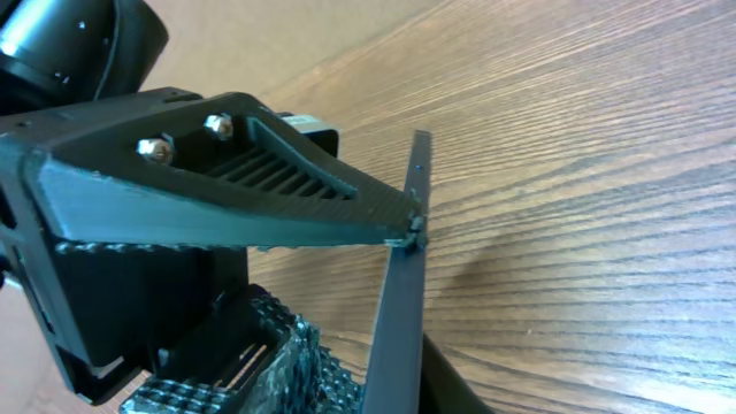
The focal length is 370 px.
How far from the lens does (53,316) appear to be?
0.329 feet

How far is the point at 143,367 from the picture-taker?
0.14 meters

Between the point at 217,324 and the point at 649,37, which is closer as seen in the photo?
the point at 217,324

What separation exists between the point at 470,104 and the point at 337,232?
0.897ft

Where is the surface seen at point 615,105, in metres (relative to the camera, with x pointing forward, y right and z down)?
(0.234, 0.159, -0.064)

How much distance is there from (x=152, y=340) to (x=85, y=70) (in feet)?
0.37

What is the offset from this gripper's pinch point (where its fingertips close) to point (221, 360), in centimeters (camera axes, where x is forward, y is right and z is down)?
(5.0, -5.6, 2.6)

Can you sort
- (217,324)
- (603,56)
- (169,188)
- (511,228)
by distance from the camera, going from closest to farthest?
1. (169,188)
2. (217,324)
3. (511,228)
4. (603,56)

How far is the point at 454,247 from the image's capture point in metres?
0.26

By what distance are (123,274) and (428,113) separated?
0.29 metres

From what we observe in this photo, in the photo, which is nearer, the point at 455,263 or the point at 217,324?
the point at 217,324

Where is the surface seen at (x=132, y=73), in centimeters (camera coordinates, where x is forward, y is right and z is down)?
(16.6, -10.4, -6.0)

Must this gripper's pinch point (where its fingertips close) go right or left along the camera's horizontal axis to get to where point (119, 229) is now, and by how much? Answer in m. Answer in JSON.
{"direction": "left", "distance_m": 0.052}

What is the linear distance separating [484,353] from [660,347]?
0.265 feet

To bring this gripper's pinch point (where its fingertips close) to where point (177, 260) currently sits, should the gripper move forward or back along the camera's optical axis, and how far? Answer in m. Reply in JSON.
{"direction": "forward", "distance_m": 0.034}

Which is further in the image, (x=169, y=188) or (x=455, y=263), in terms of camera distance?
(x=455, y=263)

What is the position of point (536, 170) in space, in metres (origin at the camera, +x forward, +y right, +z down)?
(0.247, 0.114, -0.023)

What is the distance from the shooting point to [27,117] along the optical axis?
95 mm

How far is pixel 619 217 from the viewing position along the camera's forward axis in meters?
0.20

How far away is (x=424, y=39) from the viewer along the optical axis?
0.41m

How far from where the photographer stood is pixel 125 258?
0.10 m

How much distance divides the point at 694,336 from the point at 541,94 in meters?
0.18

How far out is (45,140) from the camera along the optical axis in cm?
7.8

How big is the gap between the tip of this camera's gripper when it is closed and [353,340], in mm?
187

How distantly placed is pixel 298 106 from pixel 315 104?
43 mm

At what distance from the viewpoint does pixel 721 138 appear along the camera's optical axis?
0.19 meters

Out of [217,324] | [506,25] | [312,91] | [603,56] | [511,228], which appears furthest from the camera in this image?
[312,91]
